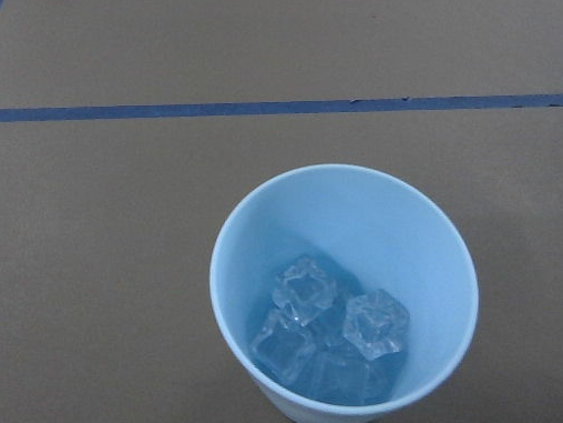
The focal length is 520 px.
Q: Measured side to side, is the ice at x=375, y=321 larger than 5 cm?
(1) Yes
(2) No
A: 2
